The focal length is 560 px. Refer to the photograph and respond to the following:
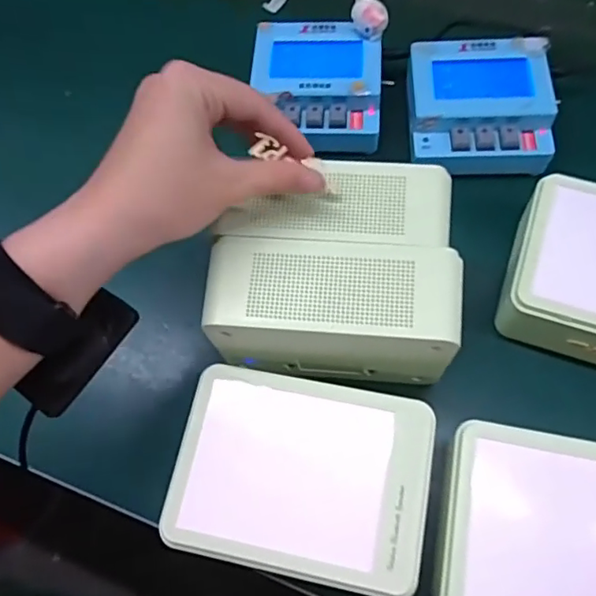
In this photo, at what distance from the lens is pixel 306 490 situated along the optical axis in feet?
1.03

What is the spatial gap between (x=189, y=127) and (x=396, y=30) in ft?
1.21

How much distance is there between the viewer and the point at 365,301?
295mm

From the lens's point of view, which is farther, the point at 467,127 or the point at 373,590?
the point at 467,127

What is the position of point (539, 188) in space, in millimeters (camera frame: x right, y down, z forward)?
(160, -73, 369)

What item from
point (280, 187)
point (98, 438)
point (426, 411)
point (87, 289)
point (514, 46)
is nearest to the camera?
point (87, 289)

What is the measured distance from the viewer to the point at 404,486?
0.30 m

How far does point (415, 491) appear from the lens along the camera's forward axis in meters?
0.30

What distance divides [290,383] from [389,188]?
0.13 metres

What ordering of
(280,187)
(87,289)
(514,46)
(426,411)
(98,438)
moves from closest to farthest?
(87,289)
(280,187)
(426,411)
(98,438)
(514,46)

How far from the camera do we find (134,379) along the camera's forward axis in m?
0.40

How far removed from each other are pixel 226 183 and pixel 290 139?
1.75 inches

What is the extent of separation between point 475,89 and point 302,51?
13.9cm

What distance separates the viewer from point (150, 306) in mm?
404

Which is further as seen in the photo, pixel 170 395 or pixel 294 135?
pixel 170 395

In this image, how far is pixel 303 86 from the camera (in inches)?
16.82

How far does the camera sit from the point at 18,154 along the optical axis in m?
0.68

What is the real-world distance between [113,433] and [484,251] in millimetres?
292

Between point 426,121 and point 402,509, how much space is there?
26.9 cm

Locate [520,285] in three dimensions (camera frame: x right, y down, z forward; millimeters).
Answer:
(137, -8, 343)

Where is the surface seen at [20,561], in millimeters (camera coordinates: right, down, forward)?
(-498, 474, 1002)

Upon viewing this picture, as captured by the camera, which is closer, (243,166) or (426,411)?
(243,166)

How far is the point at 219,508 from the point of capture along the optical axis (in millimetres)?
309
